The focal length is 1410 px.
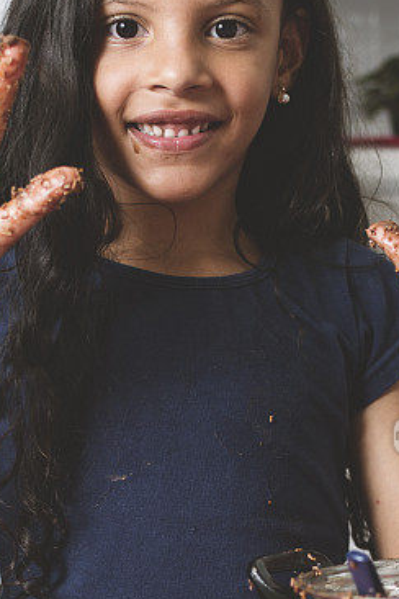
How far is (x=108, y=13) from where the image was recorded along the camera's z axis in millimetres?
1105

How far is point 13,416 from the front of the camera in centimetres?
112

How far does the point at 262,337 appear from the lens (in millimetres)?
1224

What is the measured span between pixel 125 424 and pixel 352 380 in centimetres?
24

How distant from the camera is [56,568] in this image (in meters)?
1.12

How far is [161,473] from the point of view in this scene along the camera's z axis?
1133 millimetres

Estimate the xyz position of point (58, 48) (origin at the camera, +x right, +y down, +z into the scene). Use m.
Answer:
(-0.11, -0.19, 1.12)

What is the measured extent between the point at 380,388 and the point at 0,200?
373 mm

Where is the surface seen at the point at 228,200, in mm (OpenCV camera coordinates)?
(26, -88, 1286)

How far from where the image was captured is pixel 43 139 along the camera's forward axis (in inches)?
45.5

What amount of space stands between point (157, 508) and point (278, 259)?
0.29 m

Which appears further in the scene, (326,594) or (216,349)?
(216,349)

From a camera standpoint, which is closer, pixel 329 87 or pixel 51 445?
pixel 51 445

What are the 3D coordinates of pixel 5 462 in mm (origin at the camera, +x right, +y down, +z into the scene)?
(-157, 131, 1140)

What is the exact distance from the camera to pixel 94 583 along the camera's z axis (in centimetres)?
110

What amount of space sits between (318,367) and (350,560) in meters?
0.58

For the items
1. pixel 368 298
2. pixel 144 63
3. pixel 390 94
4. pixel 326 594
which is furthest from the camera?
pixel 390 94

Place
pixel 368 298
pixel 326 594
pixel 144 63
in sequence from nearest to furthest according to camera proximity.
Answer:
1. pixel 326 594
2. pixel 144 63
3. pixel 368 298

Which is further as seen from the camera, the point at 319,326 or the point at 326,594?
the point at 319,326

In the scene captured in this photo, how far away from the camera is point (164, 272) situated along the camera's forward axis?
4.05ft

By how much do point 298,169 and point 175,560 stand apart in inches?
15.9

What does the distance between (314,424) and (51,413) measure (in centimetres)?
24

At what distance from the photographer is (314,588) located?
0.68 m
